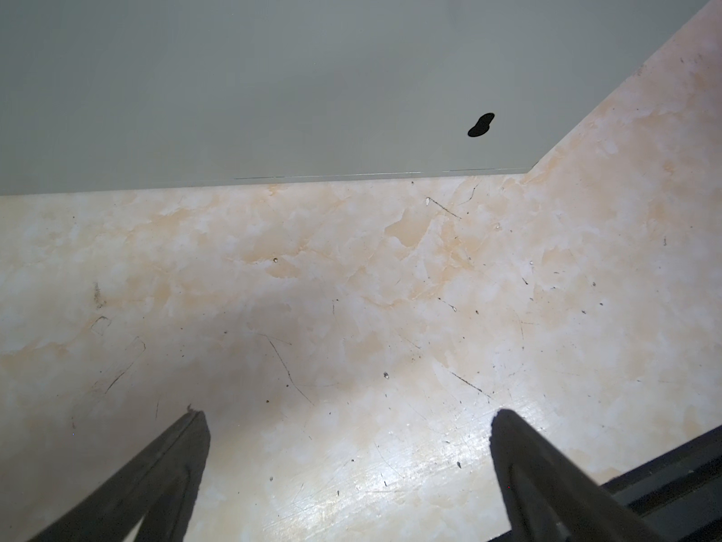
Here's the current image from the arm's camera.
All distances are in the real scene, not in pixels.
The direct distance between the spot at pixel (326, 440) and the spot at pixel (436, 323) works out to 4.6 in.
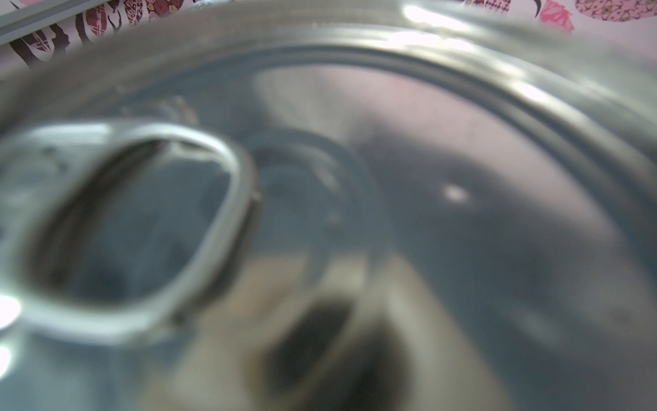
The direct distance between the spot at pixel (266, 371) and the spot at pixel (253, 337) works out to 3.3 in.
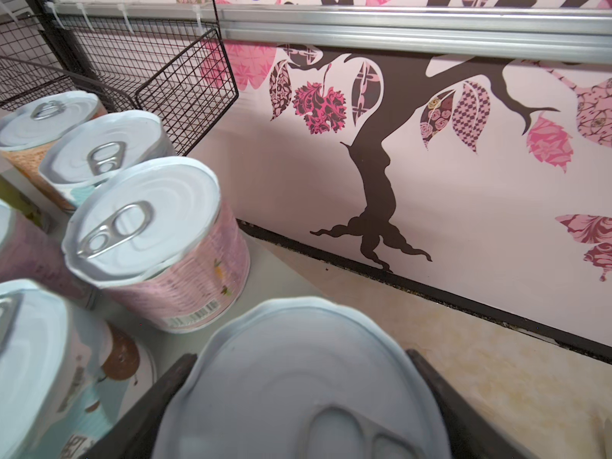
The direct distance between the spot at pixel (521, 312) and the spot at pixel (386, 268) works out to 10.1 in.
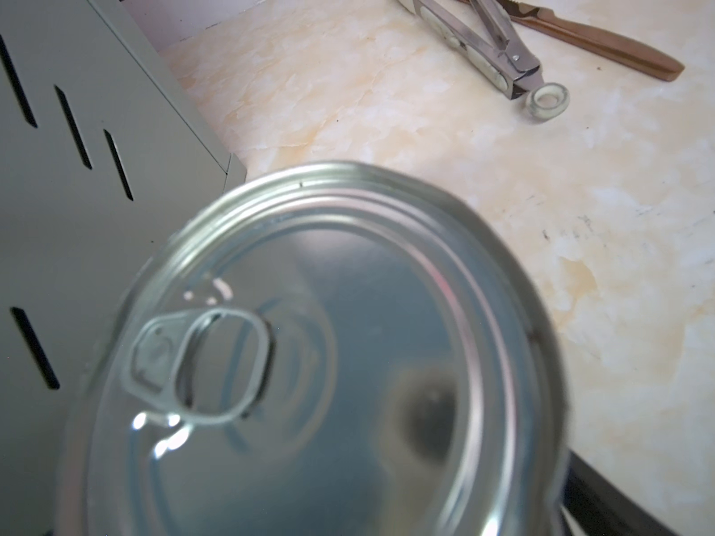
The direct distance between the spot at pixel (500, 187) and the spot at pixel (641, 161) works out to 3.0 in.
